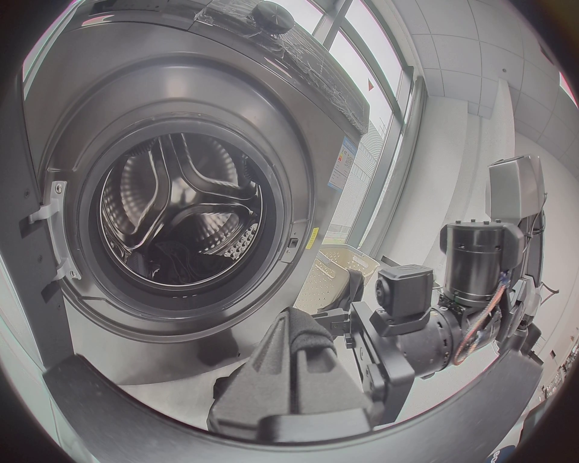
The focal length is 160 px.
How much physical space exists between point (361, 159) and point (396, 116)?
0.984 metres

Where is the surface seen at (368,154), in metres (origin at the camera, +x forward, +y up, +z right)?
(1.483, 0.835, 0.857)

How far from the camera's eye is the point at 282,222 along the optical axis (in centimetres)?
28.7

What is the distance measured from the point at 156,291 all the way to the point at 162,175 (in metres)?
0.290

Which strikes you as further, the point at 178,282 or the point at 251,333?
the point at 251,333

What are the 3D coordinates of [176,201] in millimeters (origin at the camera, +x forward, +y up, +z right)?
(379, 85, -316)

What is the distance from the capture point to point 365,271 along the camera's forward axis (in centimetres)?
85.2

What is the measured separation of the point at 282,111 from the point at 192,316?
0.373 metres

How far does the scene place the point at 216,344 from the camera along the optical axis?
1.004 feet

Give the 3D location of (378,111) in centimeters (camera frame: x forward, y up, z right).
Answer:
(131.2, 131.1, 98.5)

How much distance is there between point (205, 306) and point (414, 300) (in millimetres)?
320

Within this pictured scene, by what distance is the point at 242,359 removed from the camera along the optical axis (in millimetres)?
420

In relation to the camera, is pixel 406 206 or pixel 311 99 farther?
pixel 406 206

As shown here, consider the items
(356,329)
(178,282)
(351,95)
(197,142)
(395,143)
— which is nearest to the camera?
(356,329)

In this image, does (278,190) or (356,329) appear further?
(278,190)

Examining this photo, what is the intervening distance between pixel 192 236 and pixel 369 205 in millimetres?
1855

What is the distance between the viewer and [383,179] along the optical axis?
167.0cm

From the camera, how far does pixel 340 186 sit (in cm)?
34.0

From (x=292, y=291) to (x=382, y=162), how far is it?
1.892 meters

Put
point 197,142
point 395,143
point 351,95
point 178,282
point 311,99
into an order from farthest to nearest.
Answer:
point 395,143, point 197,142, point 178,282, point 351,95, point 311,99

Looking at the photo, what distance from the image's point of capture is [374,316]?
0.104 m

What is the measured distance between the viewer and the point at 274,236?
29.3 centimetres

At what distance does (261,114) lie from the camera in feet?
0.587
